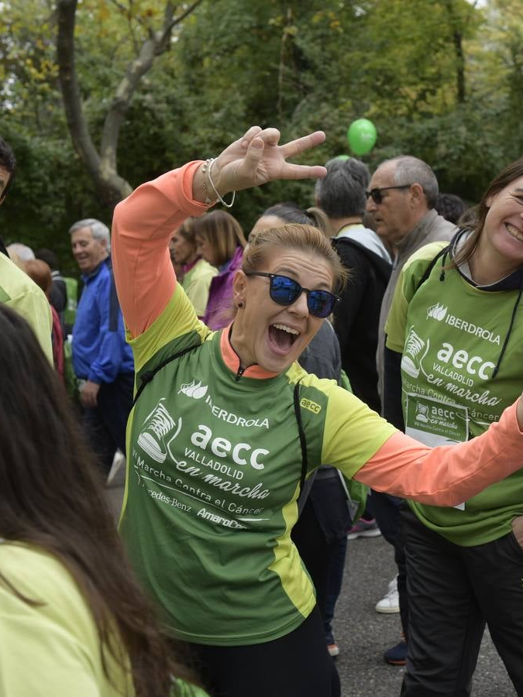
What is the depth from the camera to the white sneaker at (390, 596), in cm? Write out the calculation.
Edge pixels: (395, 576), (396, 613)
Actual size parallel to the image plane ≈ 19.0 cm
Apparent size = √((396 - 395)² + (613 - 576)²) = 37 px
Focal length ≈ 960 px
Depth = focal length · actual size / apparent size = 960 · 19.0 / 37 = 493.0 cm
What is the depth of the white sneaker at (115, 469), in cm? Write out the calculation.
Edge pixels: (121, 452), (110, 487)
Actual size parallel to the image plane ≈ 29.9 cm
Apparent size = √((121 - 110)² + (487 - 452)²) = 37 px
Depth = focal length · actual size / apparent size = 960 · 29.9 / 37 = 775.8 cm
